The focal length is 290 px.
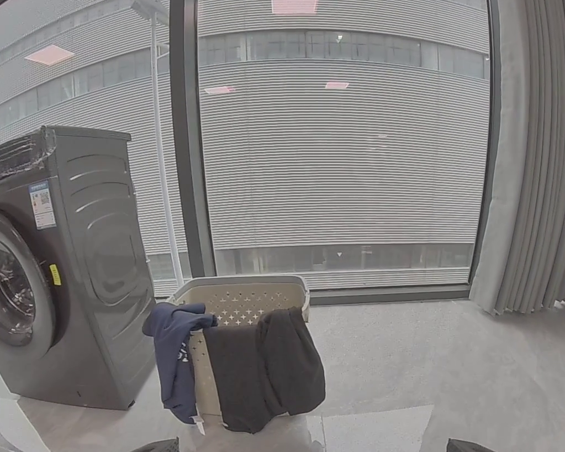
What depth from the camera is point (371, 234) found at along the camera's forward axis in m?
1.425

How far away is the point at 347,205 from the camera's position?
4.596 feet

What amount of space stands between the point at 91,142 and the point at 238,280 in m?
0.594

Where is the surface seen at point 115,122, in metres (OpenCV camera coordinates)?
(-0.791, -0.523, 1.298)

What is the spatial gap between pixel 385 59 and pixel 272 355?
1.361 metres

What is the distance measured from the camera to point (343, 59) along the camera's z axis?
4.161 feet

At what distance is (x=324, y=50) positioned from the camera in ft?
4.138

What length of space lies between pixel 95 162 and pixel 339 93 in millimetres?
1032

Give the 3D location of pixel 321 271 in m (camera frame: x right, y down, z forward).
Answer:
(0.198, 0.231, 1.465)

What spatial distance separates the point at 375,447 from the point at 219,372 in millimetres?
452

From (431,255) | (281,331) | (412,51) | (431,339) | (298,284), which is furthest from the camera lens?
(431,255)

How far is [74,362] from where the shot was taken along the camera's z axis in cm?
68.5

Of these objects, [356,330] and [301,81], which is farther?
[301,81]

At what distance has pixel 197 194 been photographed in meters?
1.278

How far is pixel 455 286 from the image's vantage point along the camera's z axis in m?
1.429

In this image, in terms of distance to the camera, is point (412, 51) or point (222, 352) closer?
point (222, 352)

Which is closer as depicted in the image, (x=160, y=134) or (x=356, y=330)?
(x=356, y=330)

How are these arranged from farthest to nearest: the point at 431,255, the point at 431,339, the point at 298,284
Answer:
the point at 431,255 > the point at 431,339 > the point at 298,284

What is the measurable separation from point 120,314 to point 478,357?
1.289 metres

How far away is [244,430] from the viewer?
0.630 metres

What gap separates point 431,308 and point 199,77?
157.0cm

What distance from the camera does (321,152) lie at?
4.443ft

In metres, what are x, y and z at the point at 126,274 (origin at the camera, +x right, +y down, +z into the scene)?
(-0.510, 0.137, 0.875)
